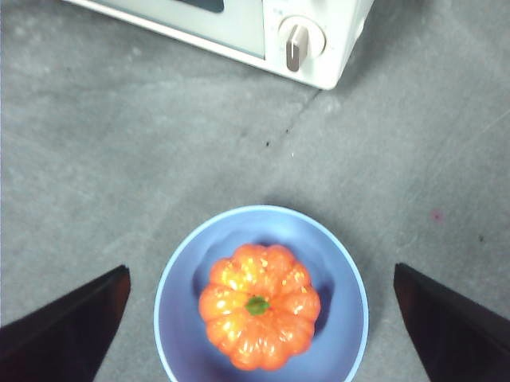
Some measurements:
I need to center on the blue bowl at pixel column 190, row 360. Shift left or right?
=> With respect to the fingers, the blue bowl at pixel column 190, row 360 is located on the left.
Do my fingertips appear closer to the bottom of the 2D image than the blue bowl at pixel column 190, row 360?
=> No.
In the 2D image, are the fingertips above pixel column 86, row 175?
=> No.
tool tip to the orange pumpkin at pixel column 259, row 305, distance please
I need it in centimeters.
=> The straight-line distance between the gripper tips and the orange pumpkin at pixel column 259, row 305 is 10.9 cm.
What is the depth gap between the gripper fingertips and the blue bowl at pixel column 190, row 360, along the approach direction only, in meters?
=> In the pointing direction, the distance still to close between the jaws and the blue bowl at pixel column 190, row 360 is 0.078 m.
